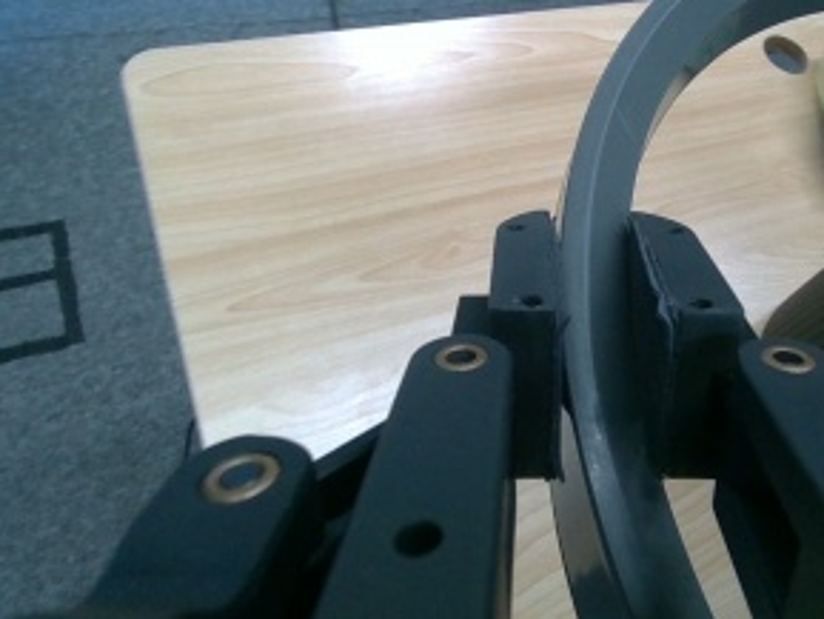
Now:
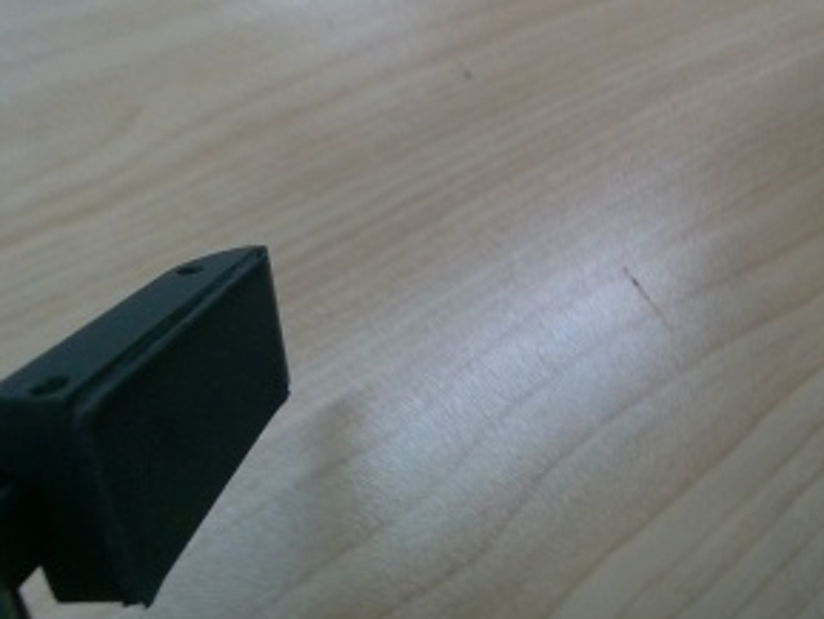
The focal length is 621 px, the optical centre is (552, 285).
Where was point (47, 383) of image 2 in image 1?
on the gripper
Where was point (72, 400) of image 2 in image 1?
on the gripper
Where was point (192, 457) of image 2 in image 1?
on the gripper
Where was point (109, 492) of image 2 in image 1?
on the gripper
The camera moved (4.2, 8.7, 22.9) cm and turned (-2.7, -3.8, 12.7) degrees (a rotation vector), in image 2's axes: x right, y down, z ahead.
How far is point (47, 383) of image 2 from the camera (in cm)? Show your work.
In image 1: it moves with the camera, so can't triangulate
Estimated depth ≈ 5.6 cm
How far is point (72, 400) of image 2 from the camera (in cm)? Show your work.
In image 1: it moves with the camera, so can't triangulate
Estimated depth ≈ 5.5 cm
